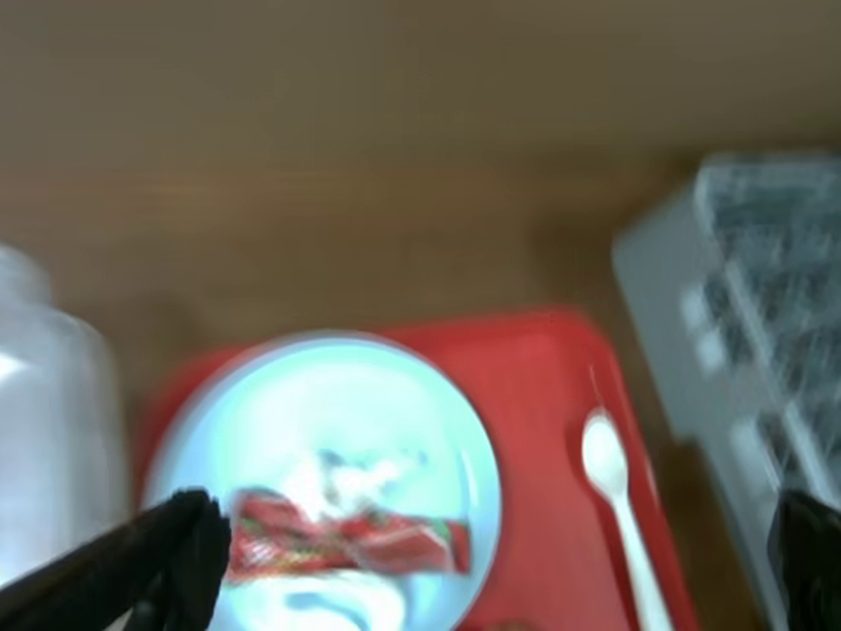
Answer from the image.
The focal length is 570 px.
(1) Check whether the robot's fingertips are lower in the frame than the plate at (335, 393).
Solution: yes
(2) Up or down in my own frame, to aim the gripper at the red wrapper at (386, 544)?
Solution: down
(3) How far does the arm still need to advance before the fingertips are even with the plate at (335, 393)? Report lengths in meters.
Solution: 0.230
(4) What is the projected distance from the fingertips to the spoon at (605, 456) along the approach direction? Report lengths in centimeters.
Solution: 24.3
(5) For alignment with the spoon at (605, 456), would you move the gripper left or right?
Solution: right
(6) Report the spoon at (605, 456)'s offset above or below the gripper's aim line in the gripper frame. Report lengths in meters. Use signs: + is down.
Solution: 0.190
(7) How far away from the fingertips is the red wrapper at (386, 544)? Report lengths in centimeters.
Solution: 27.3
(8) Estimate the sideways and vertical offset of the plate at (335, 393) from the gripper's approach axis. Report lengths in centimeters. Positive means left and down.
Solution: 10.3, 12.9
